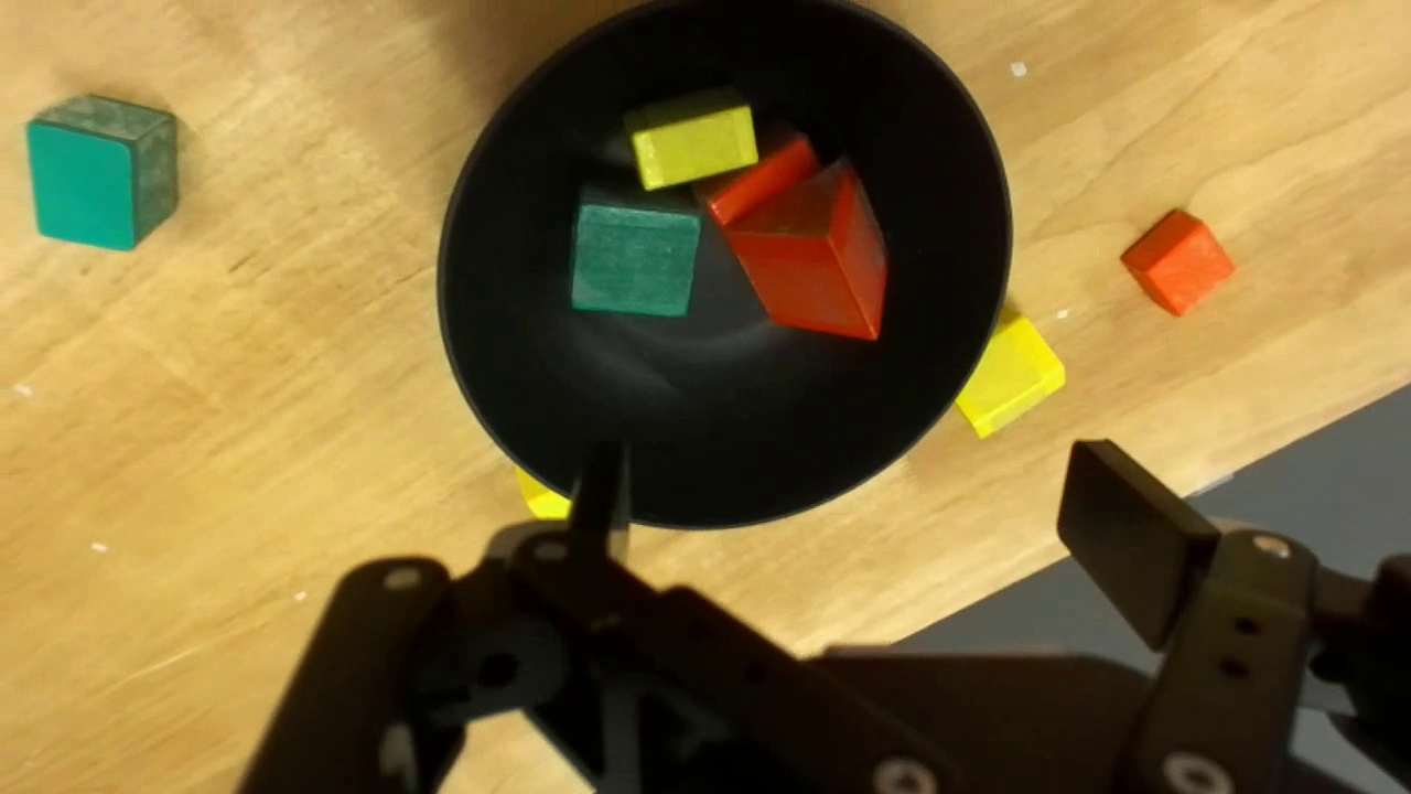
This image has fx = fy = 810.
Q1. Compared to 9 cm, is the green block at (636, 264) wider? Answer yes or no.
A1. no

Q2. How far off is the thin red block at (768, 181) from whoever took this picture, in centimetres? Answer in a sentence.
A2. Relative to the camera, the thin red block at (768, 181) sits at a depth of 25.7 cm.

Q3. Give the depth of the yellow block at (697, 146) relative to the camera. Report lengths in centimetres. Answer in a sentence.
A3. The yellow block at (697, 146) sits 24.5 cm from the camera.

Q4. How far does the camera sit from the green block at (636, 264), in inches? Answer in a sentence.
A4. The depth of the green block at (636, 264) is 10.4 in.

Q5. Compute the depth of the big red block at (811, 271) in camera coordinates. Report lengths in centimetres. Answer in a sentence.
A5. The depth of the big red block at (811, 271) is 25.1 cm.

